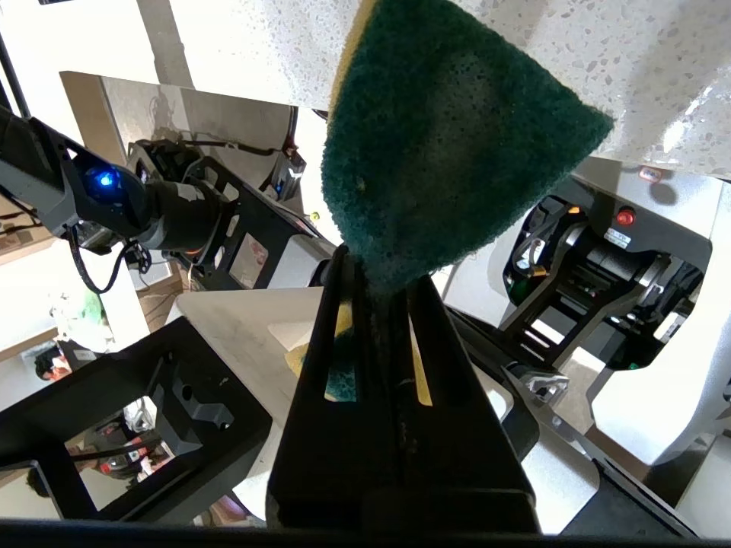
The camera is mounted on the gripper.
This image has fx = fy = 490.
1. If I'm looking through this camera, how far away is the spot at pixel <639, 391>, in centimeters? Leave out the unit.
97.6
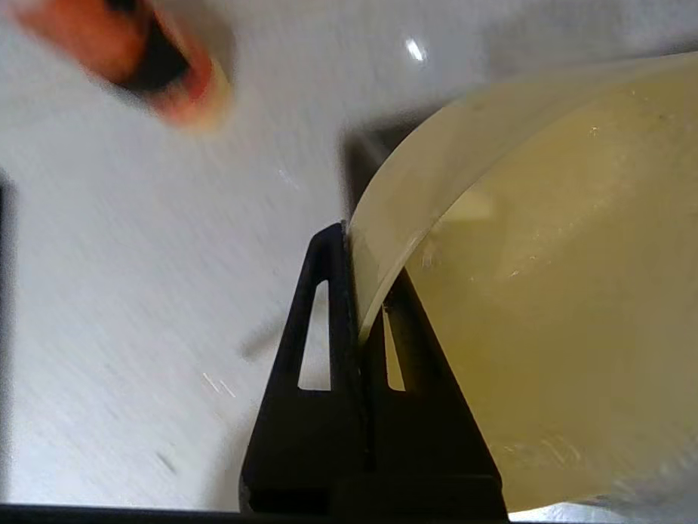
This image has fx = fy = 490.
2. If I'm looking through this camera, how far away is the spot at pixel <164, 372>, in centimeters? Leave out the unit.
31.7
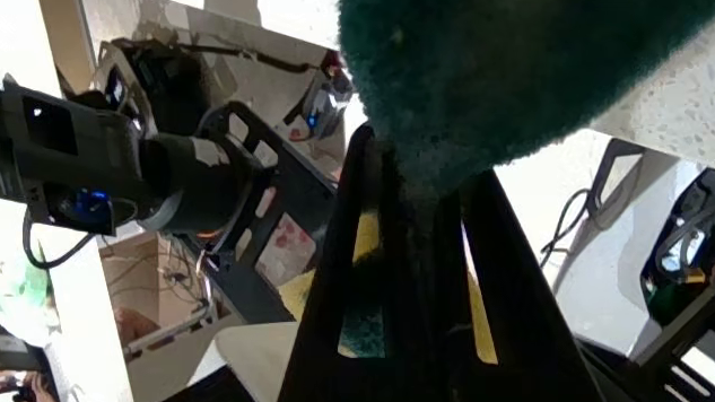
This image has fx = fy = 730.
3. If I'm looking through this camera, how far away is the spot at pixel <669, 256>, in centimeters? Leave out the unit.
105.7
